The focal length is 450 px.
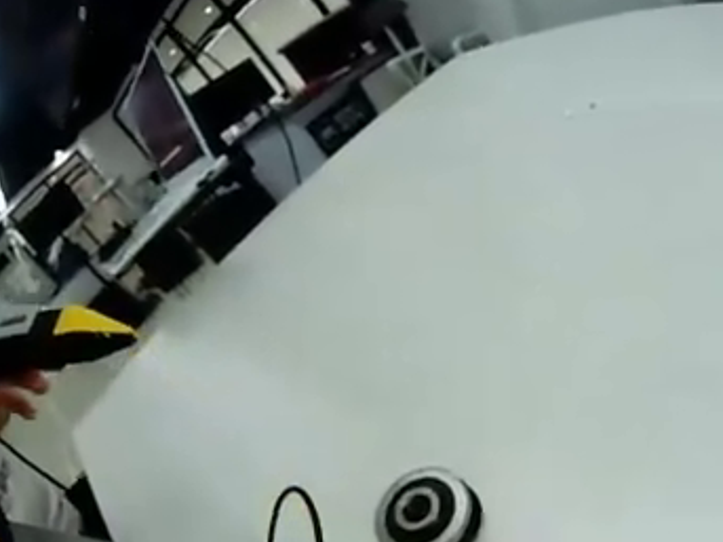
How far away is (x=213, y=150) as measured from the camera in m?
0.670

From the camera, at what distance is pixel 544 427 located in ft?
0.597

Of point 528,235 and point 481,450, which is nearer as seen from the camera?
point 481,450

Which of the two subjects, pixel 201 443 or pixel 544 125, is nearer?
pixel 201 443

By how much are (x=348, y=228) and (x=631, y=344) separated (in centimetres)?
33.3

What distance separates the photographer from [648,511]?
12.5 centimetres

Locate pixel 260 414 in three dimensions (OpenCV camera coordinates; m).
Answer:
(-0.071, 0.101, 0.298)

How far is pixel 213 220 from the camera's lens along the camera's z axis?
106.48 inches

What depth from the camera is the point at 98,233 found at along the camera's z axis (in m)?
3.842

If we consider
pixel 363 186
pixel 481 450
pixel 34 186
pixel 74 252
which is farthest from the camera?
pixel 34 186

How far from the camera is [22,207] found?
13.540 feet

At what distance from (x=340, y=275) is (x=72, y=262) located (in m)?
3.764

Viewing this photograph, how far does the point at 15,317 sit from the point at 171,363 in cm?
26.8

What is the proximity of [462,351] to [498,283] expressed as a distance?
0.185ft

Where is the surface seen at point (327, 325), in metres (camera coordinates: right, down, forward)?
(-0.026, 0.043, 0.345)

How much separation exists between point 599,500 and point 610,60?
1.966ft

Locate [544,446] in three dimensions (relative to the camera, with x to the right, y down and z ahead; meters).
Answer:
(0.083, 0.074, 0.174)

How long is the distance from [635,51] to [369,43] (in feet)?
6.872

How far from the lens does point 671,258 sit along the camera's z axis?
214 millimetres

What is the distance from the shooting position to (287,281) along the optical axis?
0.453 m

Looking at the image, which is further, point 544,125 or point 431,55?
point 431,55

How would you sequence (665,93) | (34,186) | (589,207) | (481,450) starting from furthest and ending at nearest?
(34,186), (665,93), (589,207), (481,450)

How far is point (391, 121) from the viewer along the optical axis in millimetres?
774
